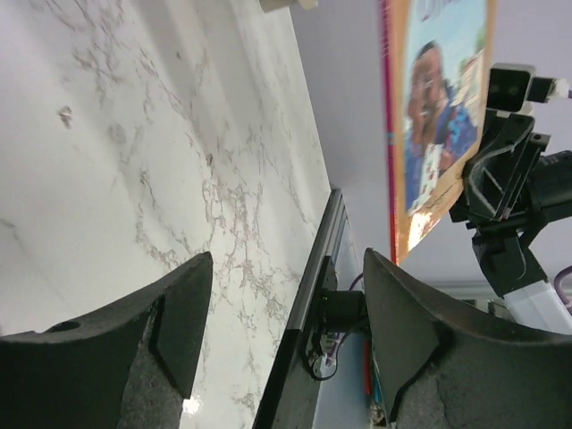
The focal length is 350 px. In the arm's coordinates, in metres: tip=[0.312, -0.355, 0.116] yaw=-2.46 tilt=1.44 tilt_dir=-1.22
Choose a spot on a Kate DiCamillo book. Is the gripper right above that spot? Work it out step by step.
Kate DiCamillo book: at (435, 40)
Where the gripper would land: (105, 276)
Gap right in the picture ≈ 0.023 m
Gap up in the picture ≈ 0.113 m
Picture right, in the arm's axes = (cos(yaw), sin(yaw)) = (cos(-2.46), sin(-2.46)) = (-0.777, -0.630)
Picture up, in the arm's axes = (-sin(yaw), cos(yaw)) = (0.630, -0.777)
Move = gap right · picture right + gap up · picture up = 0.023 · (-0.777, -0.630) + 0.113 · (0.630, -0.777) = (0.053, -0.102) m
New position = tip + move = (0.312, -0.355) + (0.053, -0.102) = (0.365, -0.457) m
Length of the move = √(0.053² + (-0.102)²) = 0.115 m
Lined up (within 0.02 m)? 0.115 ≥ 0.02, so no
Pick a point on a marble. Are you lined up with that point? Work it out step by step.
Marble: at (159, 145)
Where the gripper would land: (105, 276)
Gap right in the picture ≈ 0.022 m
Gap up in the picture ≈ 0.093 m
Picture right, in the arm's axes = (cos(yaw), sin(yaw)) = (cos(-2.46), sin(-2.46)) = (-0.777, -0.630)
Picture up, in the arm's axes = (-sin(yaw), cos(yaw)) = (0.630, -0.777)
Move = gap right · picture right + gap up · picture up = 0.022 · (-0.777, -0.630) + 0.093 · (0.630, -0.777) = (0.041, -0.086) m
New position = tip + move = (0.312, -0.355) + (0.041, -0.086) = (0.353, -0.441) m
Length of the move = √(0.041² + (-0.086)²) = 0.095 m
Lined up (within 0.02 m)? 0.095 ≥ 0.02, so no
